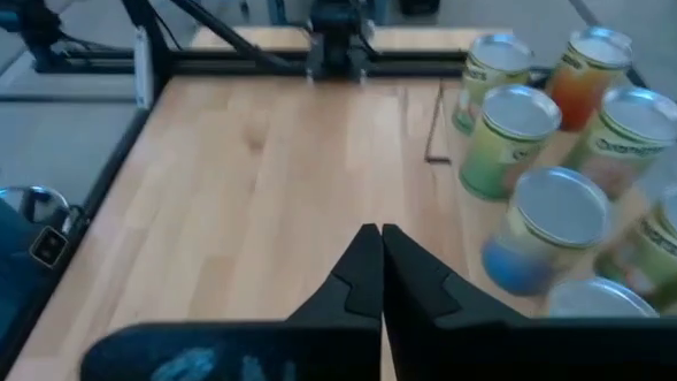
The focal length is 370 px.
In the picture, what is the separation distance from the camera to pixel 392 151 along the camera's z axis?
2.083 ft

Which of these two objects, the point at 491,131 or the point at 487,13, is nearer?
the point at 491,131

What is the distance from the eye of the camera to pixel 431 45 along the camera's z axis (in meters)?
0.824

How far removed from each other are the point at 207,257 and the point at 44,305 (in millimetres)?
213

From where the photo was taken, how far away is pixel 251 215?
56.5cm

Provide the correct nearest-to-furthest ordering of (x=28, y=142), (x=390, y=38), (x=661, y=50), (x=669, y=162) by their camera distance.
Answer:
(x=390, y=38) < (x=669, y=162) < (x=28, y=142) < (x=661, y=50)

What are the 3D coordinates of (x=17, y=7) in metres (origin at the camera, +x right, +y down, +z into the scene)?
(-0.594, -0.339, 0.686)

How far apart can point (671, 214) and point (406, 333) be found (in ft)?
0.934

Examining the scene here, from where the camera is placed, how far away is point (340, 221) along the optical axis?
21.82 inches

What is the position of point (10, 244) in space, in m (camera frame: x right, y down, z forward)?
(-0.419, 0.069, 0.478)

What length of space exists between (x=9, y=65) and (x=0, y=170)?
973 millimetres

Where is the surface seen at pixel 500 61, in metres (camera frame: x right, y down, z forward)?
(0.168, -0.134, 0.378)

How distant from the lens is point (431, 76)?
755 mm

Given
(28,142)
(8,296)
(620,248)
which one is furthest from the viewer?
(28,142)

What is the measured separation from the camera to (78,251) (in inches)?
21.13

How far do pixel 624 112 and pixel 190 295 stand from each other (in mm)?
523

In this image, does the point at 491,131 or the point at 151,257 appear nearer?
the point at 491,131

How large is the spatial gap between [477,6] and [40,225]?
9.422 feet

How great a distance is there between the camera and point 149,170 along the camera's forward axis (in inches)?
24.66

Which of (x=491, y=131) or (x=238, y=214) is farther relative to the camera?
(x=238, y=214)

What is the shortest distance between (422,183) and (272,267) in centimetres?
26.4

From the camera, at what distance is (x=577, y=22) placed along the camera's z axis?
2.452 metres

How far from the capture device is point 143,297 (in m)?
0.491
